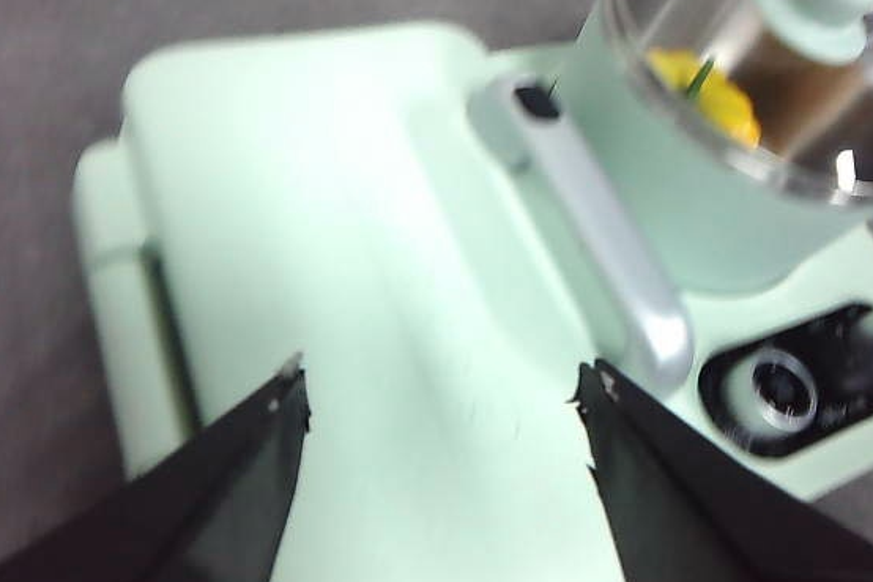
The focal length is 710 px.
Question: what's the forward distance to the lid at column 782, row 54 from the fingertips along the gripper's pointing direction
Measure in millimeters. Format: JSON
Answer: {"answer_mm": 190}

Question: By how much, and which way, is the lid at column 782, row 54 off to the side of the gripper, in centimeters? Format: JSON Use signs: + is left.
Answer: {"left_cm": -14.0}

